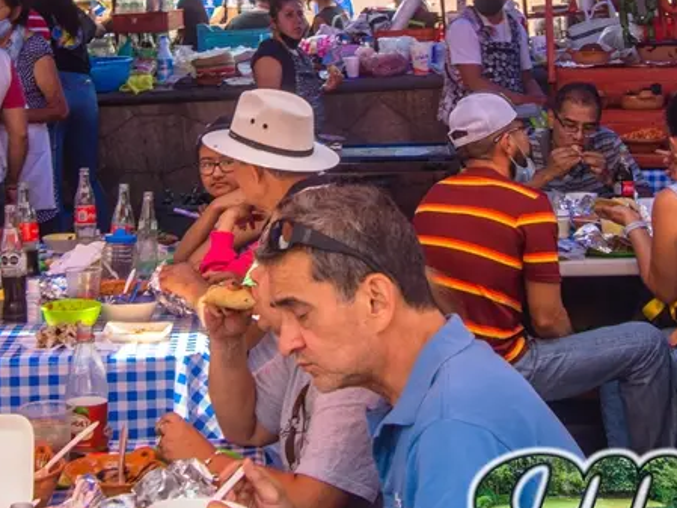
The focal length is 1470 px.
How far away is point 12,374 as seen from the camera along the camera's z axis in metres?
4.32

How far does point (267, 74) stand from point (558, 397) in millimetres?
3828

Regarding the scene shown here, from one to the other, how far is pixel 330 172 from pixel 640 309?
6.49ft

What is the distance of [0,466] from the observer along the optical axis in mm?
2873

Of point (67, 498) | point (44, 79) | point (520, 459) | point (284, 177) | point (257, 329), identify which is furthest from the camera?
point (44, 79)

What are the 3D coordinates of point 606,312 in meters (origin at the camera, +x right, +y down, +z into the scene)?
(1.20, 0.26, 6.66)

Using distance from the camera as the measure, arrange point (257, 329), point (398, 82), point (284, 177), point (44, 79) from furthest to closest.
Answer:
point (398, 82)
point (44, 79)
point (284, 177)
point (257, 329)

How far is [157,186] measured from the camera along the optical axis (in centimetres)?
993

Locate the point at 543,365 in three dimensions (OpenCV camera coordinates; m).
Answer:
(0.74, 0.40, 5.41)

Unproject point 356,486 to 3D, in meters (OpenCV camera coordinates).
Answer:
(0.04, 0.47, 3.03)

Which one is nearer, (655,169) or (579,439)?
(579,439)

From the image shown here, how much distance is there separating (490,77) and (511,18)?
415 mm

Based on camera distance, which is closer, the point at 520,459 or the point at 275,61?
the point at 520,459

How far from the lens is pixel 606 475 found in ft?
8.54

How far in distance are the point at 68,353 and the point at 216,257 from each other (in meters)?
0.88

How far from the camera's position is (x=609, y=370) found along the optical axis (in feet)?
17.8

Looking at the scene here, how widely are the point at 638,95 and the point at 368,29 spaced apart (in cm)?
450

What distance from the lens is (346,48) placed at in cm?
1138

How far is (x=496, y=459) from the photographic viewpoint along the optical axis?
240 centimetres

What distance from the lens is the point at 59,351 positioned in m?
4.40

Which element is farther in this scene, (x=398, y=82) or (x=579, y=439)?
(x=398, y=82)

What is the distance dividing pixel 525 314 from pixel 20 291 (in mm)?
1878

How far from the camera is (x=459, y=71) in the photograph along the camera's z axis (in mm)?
9206
